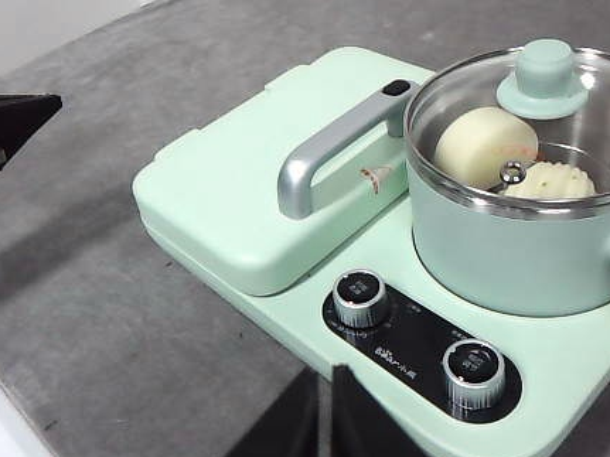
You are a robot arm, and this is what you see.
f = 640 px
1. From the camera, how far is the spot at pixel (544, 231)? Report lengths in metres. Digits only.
0.333
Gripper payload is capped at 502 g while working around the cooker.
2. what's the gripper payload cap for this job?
The payload cap is 502 g.
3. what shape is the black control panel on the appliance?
long strip with rounded ends
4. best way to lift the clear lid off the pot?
grip the green knob on top
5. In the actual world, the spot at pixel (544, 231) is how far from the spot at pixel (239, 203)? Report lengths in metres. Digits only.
0.208
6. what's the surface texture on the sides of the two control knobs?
The silver sides of the knobs have fine vertical ridges.
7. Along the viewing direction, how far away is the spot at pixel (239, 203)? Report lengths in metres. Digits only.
0.449
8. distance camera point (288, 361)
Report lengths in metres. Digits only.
0.450
